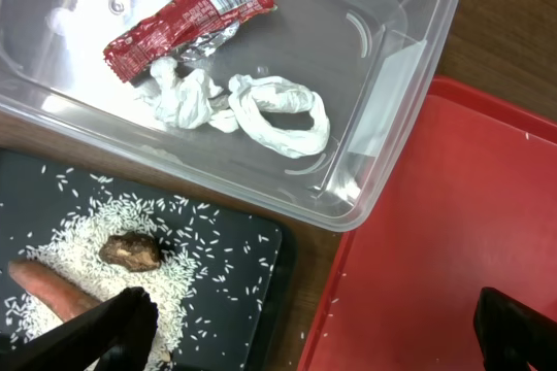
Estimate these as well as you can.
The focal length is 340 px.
[INFO] fingers to the orange stick located at (52, 289) forward along the approach axis: 124 millimetres
[INFO] sideways and up-down TCP shift to the red wrapper located at (181, 25): left 104 millimetres; up 71 millimetres
[INFO] the black tray located at (242, 278) axial distance ahead of gripper: 159 millimetres
[INFO] fingertips to the red wrapper located at (181, 25) along approach axis: 209 millimetres
